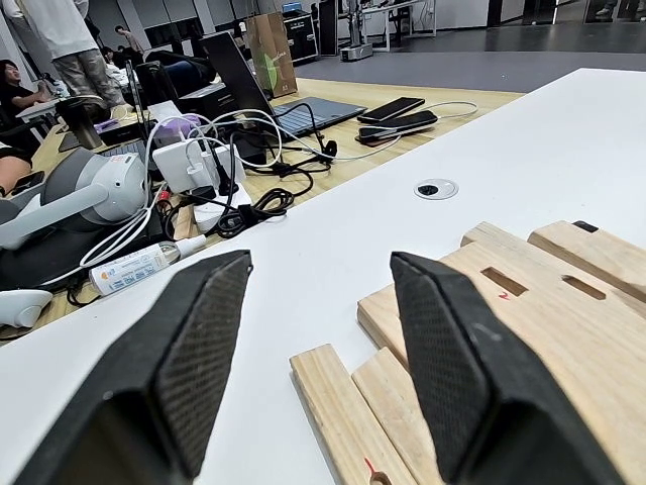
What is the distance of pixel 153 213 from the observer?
0.51 meters

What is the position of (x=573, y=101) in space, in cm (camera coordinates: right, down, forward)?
(49.1, -28.8, 59.1)

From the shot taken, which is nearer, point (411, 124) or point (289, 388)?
point (289, 388)

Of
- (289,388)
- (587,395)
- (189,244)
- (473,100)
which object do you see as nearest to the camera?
(587,395)

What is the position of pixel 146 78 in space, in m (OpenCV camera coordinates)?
(-0.503, -0.498, 0.887)

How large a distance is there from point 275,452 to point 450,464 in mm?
191

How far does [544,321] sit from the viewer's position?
0.738 feet

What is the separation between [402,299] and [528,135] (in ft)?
1.89

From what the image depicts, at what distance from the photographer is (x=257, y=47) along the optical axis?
1148 millimetres

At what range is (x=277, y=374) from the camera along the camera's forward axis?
0.26m

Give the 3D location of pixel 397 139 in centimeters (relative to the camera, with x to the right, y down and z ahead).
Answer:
(15.8, -22.8, 63.1)

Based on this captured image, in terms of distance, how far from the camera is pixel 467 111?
685 millimetres

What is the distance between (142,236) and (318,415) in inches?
14.87

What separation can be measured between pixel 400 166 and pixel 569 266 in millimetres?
317

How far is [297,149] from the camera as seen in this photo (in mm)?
696

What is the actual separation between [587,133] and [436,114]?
0.996 feet

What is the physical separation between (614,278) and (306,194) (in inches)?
15.81

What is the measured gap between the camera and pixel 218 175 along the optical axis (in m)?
0.52

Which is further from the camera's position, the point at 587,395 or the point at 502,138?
the point at 502,138

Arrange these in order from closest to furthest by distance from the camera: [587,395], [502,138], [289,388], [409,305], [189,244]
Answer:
[409,305] < [587,395] < [289,388] < [189,244] < [502,138]

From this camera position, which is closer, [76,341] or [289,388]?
[289,388]

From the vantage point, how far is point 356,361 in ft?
0.84

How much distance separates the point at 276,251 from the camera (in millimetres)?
400
